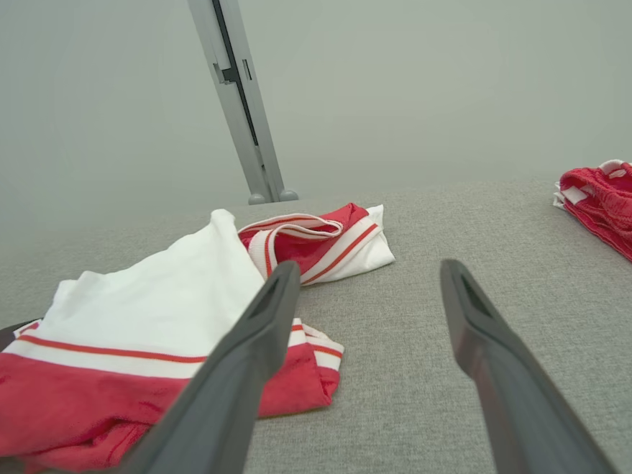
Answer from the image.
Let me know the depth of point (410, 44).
613 millimetres.
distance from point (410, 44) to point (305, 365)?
612 millimetres or so.
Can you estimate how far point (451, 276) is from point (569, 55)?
Estimated: 733 millimetres.
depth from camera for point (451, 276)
94 millimetres or so.
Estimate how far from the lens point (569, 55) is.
The depth is 591 millimetres.
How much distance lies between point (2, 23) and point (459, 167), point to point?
They're about 890 millimetres apart.
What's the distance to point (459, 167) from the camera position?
716 millimetres or so.
